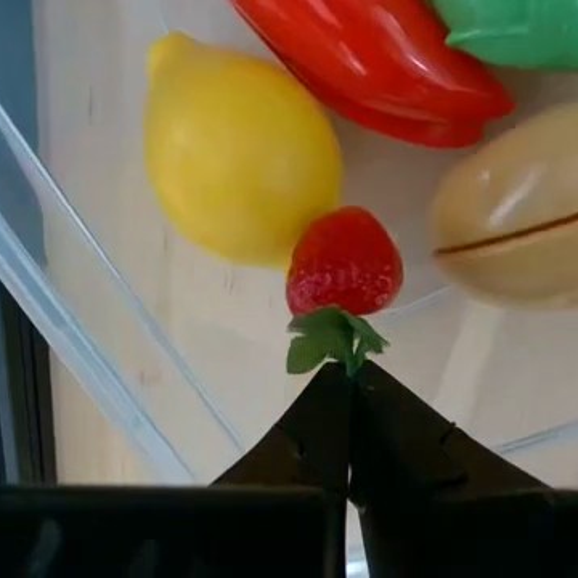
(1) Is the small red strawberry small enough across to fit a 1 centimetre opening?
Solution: No.
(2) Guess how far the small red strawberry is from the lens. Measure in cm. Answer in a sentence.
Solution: It's roughly 10.4 centimetres from the lens.
